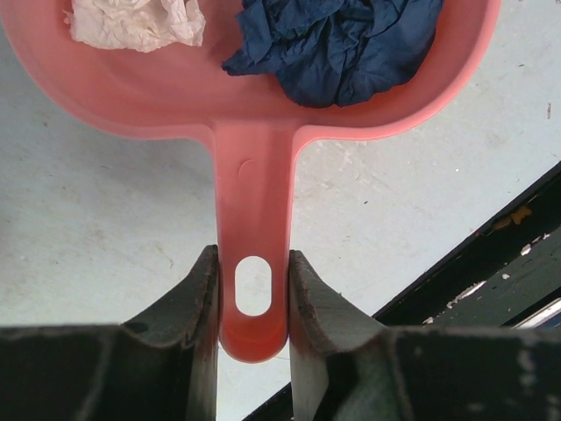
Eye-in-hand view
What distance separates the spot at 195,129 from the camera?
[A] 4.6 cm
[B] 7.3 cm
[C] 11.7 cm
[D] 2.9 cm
[C]
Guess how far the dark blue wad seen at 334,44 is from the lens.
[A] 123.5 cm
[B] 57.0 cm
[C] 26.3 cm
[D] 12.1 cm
[D]
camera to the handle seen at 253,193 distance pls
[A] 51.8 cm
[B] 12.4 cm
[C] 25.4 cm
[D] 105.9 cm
[B]
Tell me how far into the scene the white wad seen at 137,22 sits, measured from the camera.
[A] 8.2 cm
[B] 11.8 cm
[B]
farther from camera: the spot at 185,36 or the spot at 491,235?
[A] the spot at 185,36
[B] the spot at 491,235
[B]
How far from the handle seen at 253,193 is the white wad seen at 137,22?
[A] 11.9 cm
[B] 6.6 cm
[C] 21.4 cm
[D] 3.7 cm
[B]
